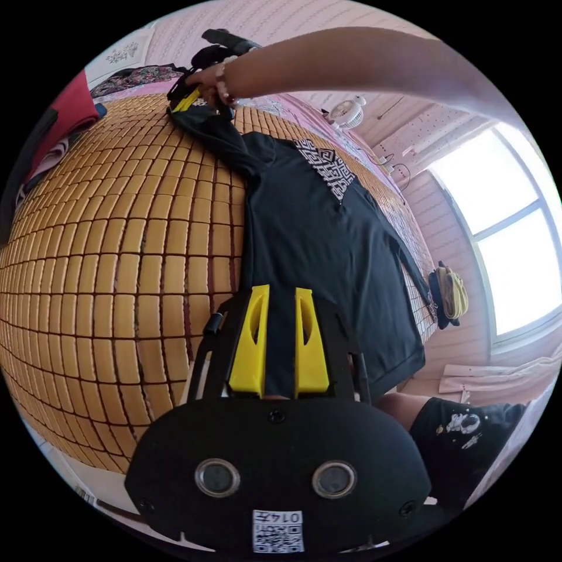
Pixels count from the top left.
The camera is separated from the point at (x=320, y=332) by 8.5 centimetres.
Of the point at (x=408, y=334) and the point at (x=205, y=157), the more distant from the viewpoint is the point at (x=408, y=334).
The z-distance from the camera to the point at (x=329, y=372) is 6.5 centimetres.
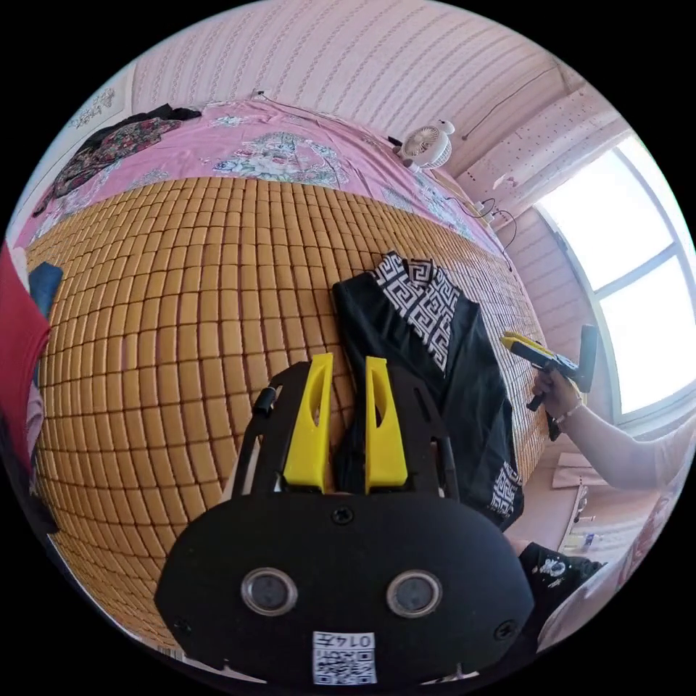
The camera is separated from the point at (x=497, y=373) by 39.5 centimetres.
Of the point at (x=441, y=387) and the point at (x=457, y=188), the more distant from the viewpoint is the point at (x=457, y=188).
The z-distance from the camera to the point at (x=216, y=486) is 14.4 centimetres.
